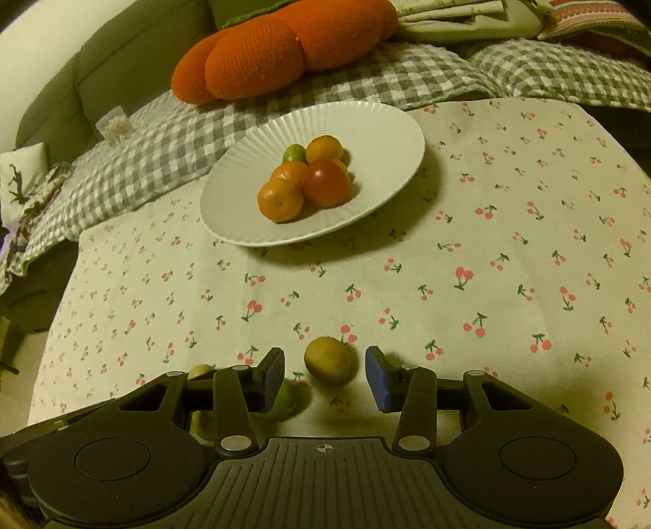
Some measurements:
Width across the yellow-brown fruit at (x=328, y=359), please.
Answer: 28 mm
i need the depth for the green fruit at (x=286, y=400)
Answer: 163 mm
